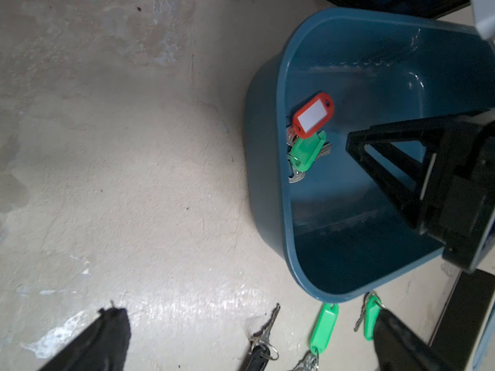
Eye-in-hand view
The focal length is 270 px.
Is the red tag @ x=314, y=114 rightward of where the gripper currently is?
yes
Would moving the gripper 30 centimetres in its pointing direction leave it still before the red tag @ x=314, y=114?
no
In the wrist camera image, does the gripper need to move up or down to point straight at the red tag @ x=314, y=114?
up
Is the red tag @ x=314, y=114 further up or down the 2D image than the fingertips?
up
